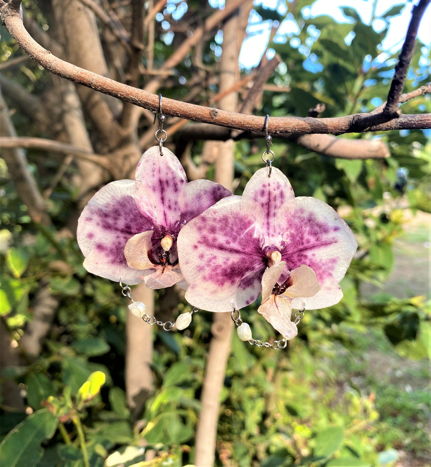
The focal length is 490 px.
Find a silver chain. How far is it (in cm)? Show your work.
Location: (147, 316)
Edges: (121, 292), (174, 325)
Size in the image = √((174 - 121)² + (325 - 292)²) = 62 px
Real size ≈ 2.8 cm
Depth = focal length · real size / size in the image = 490 · 2.8 / 62 = 22.1 cm
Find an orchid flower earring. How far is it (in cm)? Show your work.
Location: (144, 223)
Edges: (111, 279), (178, 161)
Size in the image = √((178 - 111)² + (279 - 161)²) = 136 px
Real size ≈ 5.8 cm
Depth = focal length · real size / size in the image = 490 · 5.8 / 136 = 20.9 cm
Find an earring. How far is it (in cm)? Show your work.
Location: (265, 253)
Edges: (183, 270), (353, 234)
Size in the image = √((353 - 183)² + (270 - 234)²) = 174 px
Real size ≈ 7.1 cm
Depth = focal length · real size / size in the image = 490 · 7.1 / 174 = 20.0 cm
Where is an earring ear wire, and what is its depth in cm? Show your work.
Location: (268, 150)
Edges: (267, 114), (269, 177)
Size in the image = √((269 - 267)² + (177 - 114)²) = 63 px
Real size ≈ 2.6 cm
Depth = focal length · real size / size in the image = 490 · 2.6 / 63 = 20.2 cm
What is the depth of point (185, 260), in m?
0.194
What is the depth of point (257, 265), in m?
0.204
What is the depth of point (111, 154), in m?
0.321
